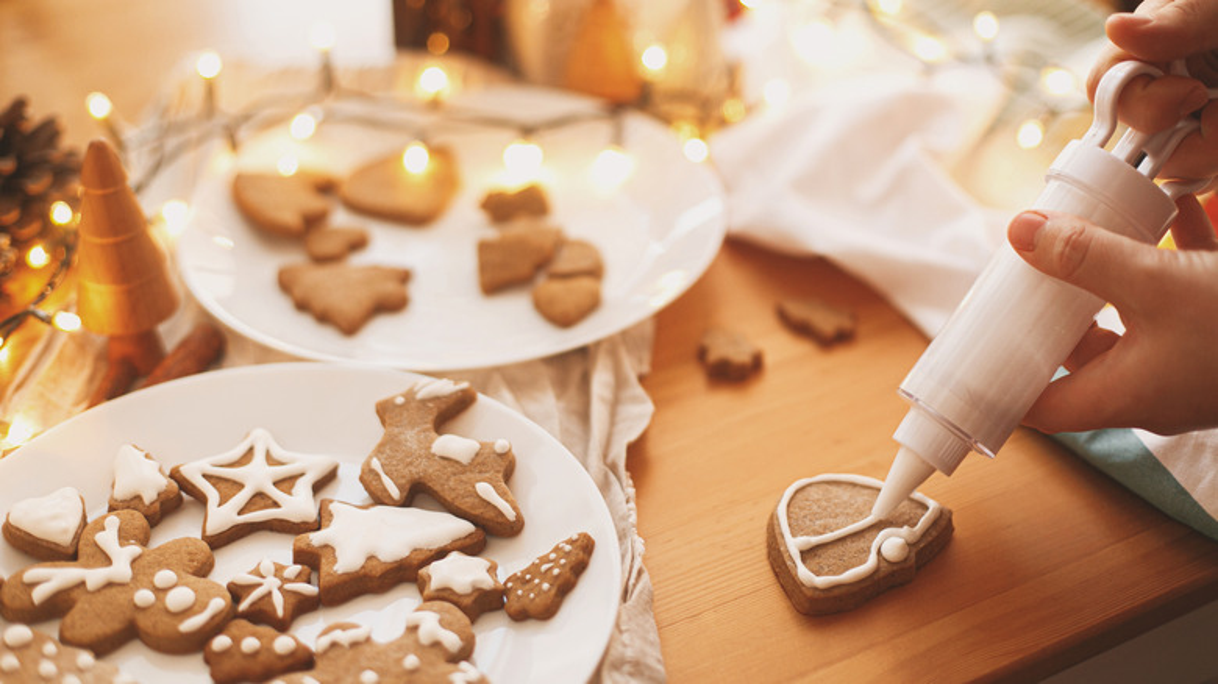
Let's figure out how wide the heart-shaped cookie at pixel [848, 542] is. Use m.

around 0.072 m

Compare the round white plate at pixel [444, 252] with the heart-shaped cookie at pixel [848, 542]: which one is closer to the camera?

the heart-shaped cookie

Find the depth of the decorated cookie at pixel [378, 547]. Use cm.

around 48.1 cm

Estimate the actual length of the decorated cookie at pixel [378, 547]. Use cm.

around 6.9 cm

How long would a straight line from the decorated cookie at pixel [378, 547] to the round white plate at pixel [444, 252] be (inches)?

around 8.8 in

